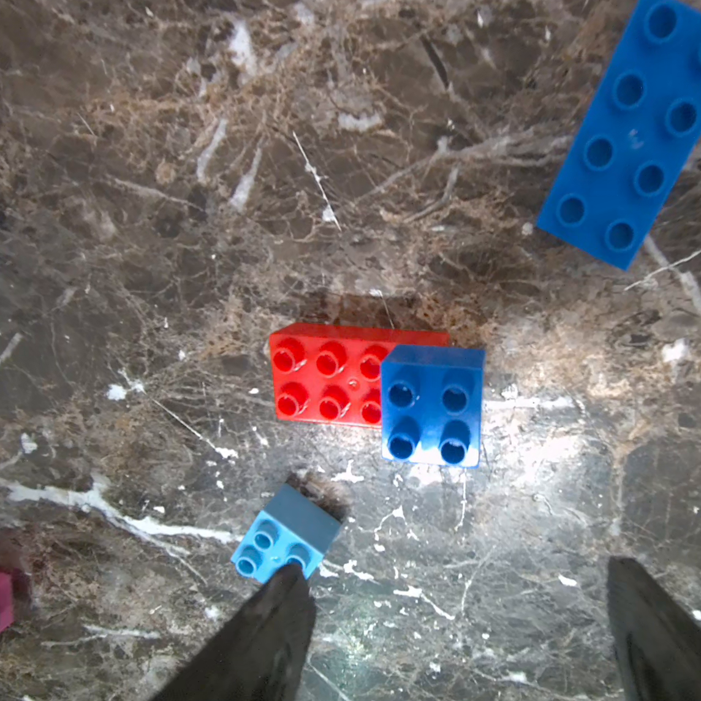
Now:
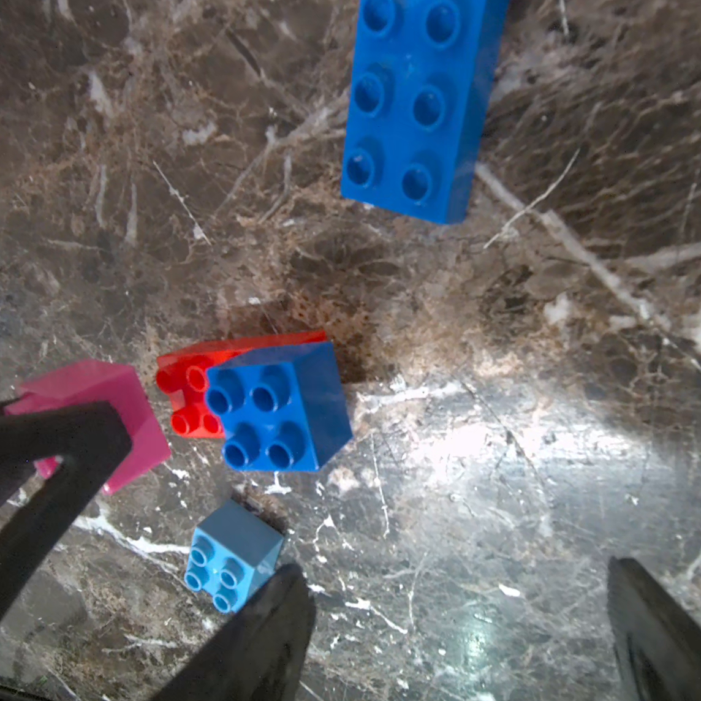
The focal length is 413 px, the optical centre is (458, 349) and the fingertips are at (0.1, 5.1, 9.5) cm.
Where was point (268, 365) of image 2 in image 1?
[455, 368]
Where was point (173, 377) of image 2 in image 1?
[292, 358]
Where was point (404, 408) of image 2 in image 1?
[510, 414]
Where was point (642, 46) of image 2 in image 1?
out of view
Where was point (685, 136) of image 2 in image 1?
out of view
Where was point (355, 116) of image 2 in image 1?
[578, 163]
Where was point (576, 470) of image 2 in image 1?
[653, 481]
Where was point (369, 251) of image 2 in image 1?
[515, 271]
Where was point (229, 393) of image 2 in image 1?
[413, 389]
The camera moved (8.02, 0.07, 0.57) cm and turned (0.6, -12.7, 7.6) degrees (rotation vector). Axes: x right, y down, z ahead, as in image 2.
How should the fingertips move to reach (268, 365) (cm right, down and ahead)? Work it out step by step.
In image 1: (455, 368)
Lens distortion: small
Corrected for the turn = (455, 368) rotated by (-0.6, 12.7, -7.6) degrees = (551, 367)
Shift in x = 551 - 268 = 283 px
Pixels from centre = 551 - 458 = 93 px
Depth = (focal length · move right - pixels from centre · move ahead) / shift = (413 · 8.02 - 93 · 0.57) / 283 = (3312.26 - 53.01) / 283 = 3259.25 / 283 = 11.5 cm
Right of the camera = (x - centre x) · depth / focal length = (268 - 458) · 11.5 / 413 = -5.3 cm
Down from the camera = (y - centre y) · depth / focal length = (365 - 349) · 11.5 / 413 = 0.4 cm
Offset = (right, down, depth) - fingertips = (-5.3, 0.4, 11.5) - (0.1, 5.1, 9.5) = (-5.4, -4.7, 2.0) cm
Between the fingers? no
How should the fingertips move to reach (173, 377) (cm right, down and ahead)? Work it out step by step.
In image 1: (292, 358)
Lens distortion: small
Corrected for the turn = (292, 358) rotated by (-0.6, 12.7, -7.6) degrees = (394, 376)
Shift in x = 394 - 173 = 221 px
Pixels from centre = 394 - 458 = -64 px
Depth = (focal length · move right - pixels from centre · move ahead) / shift = (413 · 8.02 - (-64) · 0.57) / 221 = (3312.26 - (-36.48)) / 221 = 3348.74 / 221 = 15.2 cm
Right of the camera = (x - centre x) · depth / focal length = (173 - 458) · 15.2 / 413 = -10.5 cm
Down from the camera = (y - centre y) · depth / focal length = (377 - 349) · 15.2 / 413 = 1.0 cm
Offset = (right, down, depth) - fingertips = (-10.5, 1.0, 15.2) - (0.1, 5.1, 9.5) = (-10.6, -4.1, 5.7) cm
Between the fingers? no
